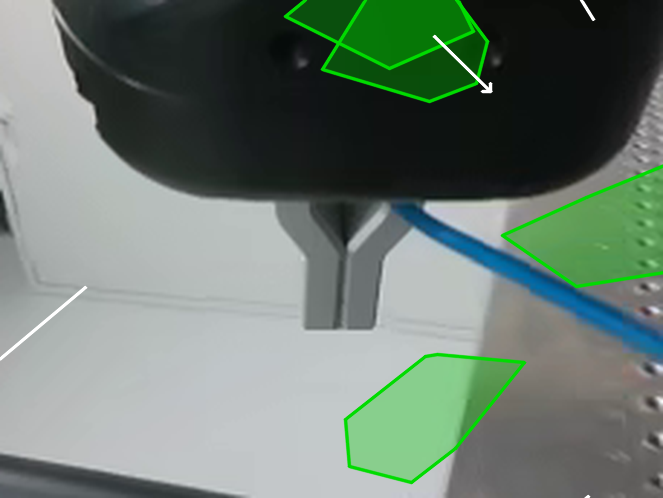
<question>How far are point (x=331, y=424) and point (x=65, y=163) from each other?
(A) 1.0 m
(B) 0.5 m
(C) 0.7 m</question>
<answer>(C) 0.7 m</answer>
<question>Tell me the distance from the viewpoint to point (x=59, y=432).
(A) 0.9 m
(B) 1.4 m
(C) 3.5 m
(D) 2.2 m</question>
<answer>(B) 1.4 m</answer>
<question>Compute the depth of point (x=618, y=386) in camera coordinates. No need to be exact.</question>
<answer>0.3 m</answer>
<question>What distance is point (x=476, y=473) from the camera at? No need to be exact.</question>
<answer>0.3 m</answer>
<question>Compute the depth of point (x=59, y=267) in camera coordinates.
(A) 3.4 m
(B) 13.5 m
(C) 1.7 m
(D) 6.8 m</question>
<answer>(C) 1.7 m</answer>
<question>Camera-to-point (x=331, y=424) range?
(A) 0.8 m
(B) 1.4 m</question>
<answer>(B) 1.4 m</answer>
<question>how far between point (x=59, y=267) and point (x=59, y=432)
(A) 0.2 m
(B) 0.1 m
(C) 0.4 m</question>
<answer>(C) 0.4 m</answer>
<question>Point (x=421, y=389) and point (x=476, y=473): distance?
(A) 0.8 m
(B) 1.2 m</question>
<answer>(B) 1.2 m</answer>
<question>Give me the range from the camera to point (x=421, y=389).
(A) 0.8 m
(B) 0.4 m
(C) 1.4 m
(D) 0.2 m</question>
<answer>(C) 1.4 m</answer>
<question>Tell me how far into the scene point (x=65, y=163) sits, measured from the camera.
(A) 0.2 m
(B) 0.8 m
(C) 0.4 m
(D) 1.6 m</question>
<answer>(D) 1.6 m</answer>
